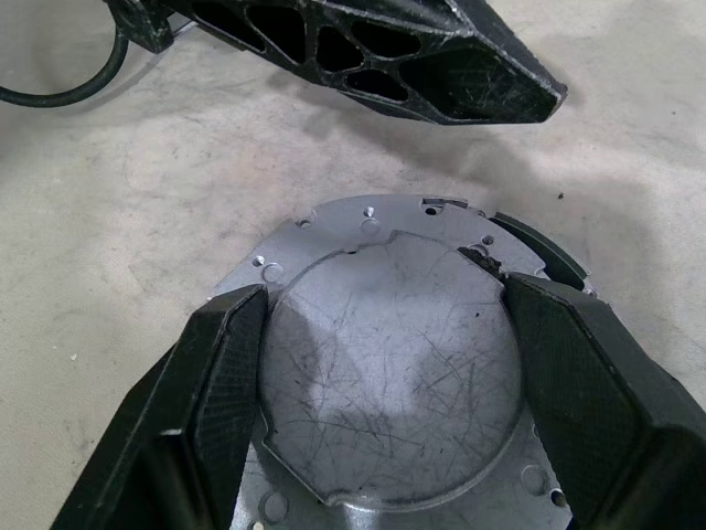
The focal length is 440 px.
**Could you figure out which of the surface at column 670, row 219 and the surface at column 517, row 411 is farther away?**
the surface at column 670, row 219

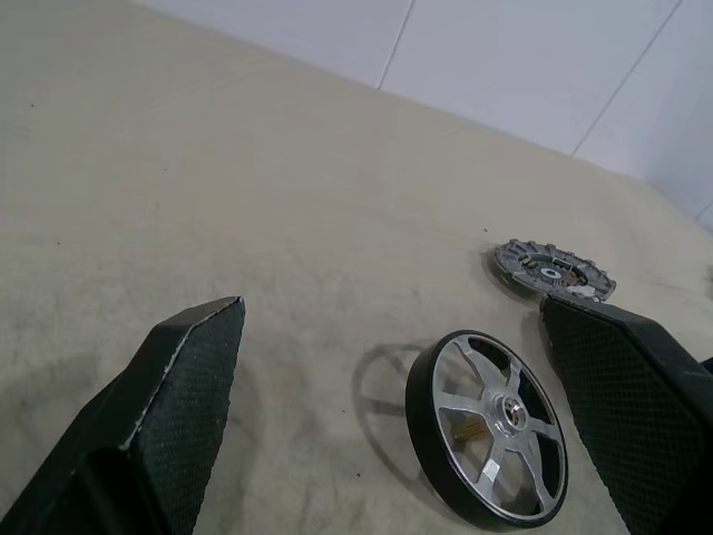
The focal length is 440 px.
**Could you figure out which of the spoked wheel @ column 490, row 424 and the rotor @ column 545, row 268 is farther away?**
the rotor

